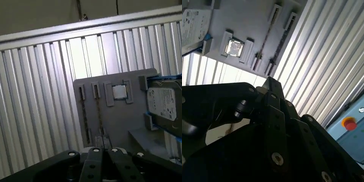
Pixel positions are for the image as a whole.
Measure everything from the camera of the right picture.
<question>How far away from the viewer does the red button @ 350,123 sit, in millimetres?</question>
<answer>407</answer>
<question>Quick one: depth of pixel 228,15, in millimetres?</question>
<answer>302</answer>
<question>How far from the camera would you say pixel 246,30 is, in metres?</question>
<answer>0.318</answer>
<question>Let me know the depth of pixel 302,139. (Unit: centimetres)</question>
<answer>8.3</answer>
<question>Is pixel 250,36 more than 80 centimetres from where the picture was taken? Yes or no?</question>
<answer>No</answer>
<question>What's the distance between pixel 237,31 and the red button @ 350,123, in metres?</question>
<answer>0.367</answer>
